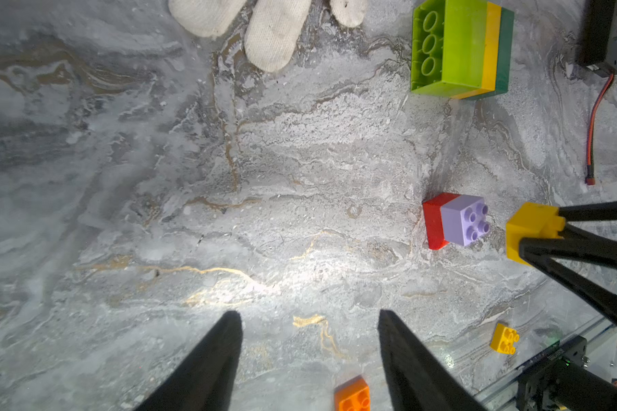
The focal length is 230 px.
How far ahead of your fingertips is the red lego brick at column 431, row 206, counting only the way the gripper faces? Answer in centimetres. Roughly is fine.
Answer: 13 cm.
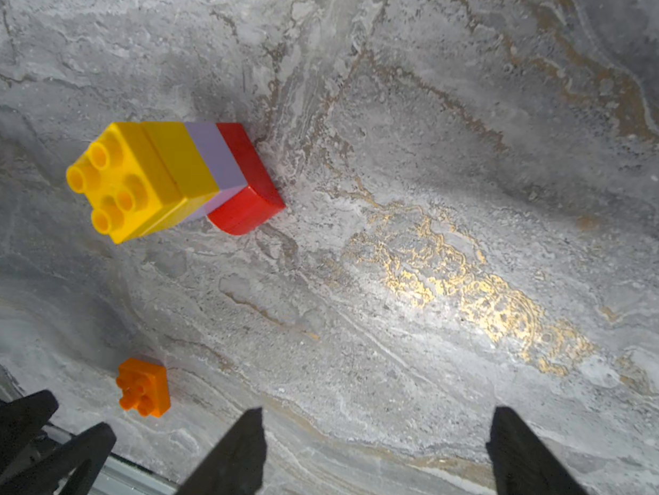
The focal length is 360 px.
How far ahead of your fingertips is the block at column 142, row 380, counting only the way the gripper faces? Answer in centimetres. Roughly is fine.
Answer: 10 cm.
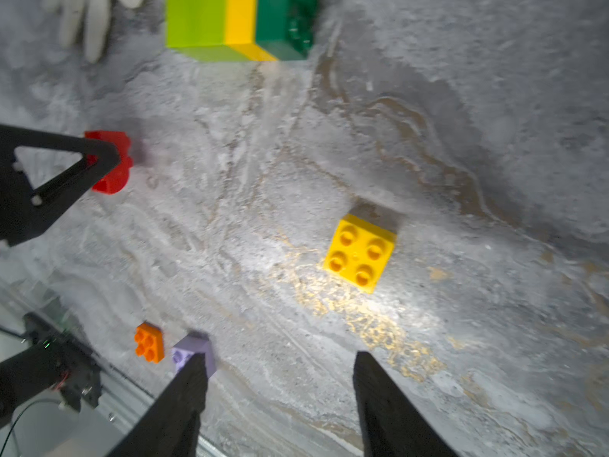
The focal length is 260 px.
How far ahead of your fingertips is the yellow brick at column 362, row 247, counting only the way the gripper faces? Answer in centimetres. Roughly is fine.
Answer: 6 cm.
